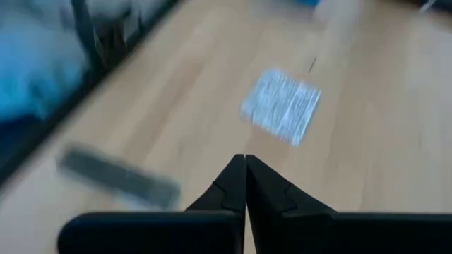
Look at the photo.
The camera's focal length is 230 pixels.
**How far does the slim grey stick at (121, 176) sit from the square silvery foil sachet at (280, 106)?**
That's roughly 20.5 cm.

